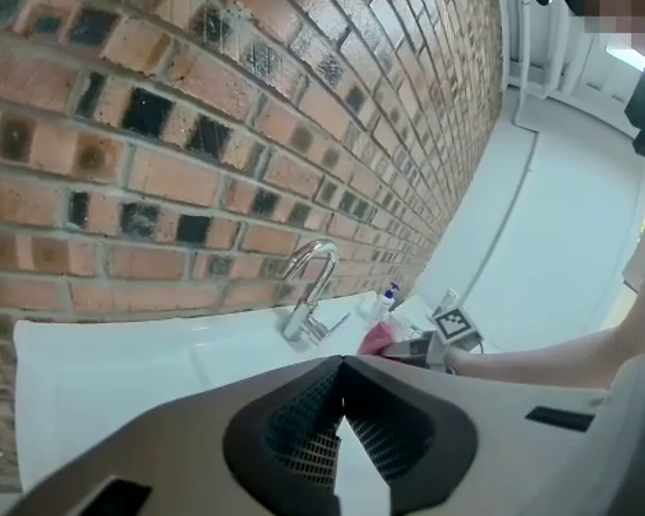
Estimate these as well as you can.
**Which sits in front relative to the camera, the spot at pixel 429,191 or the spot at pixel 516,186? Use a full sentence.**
Checking the spot at pixel 429,191 against the spot at pixel 516,186, the one with less depth is the spot at pixel 429,191.

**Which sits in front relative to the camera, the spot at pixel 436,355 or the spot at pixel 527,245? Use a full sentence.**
Checking the spot at pixel 436,355 against the spot at pixel 527,245, the one with less depth is the spot at pixel 436,355.

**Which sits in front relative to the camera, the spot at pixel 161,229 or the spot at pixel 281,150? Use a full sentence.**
Checking the spot at pixel 161,229 against the spot at pixel 281,150, the one with less depth is the spot at pixel 161,229.

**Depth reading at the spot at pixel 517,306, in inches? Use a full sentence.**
The depth of the spot at pixel 517,306 is 43.8 in.

